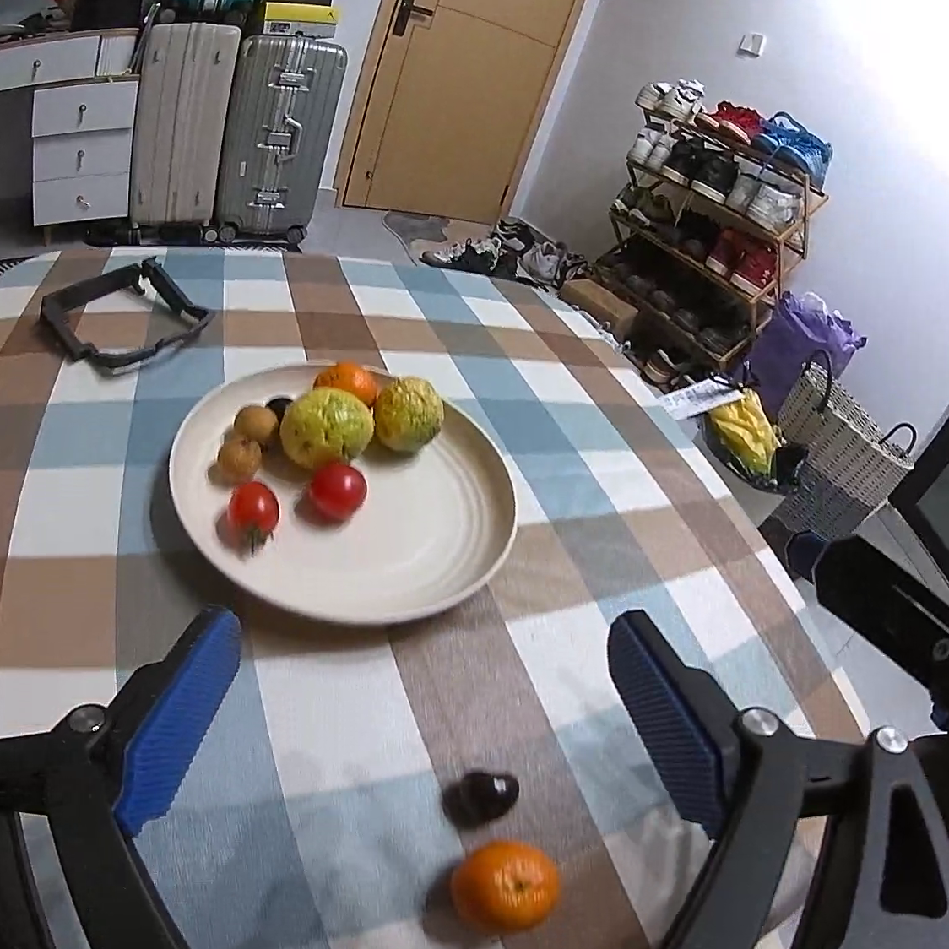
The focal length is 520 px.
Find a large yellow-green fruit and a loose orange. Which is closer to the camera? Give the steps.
Large yellow-green fruit: at (325, 427), depth ≈ 27.7 cm
Loose orange: at (504, 885), depth ≈ 14.1 cm
Comparison: 14.1 < 27.7
Answer: loose orange
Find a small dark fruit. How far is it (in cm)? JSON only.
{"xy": [479, 794], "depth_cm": 18.0}
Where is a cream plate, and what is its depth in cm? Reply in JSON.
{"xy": [437, 532], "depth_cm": 30.1}
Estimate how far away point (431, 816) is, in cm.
18.4
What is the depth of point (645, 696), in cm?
8.9
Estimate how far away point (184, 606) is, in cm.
22.4
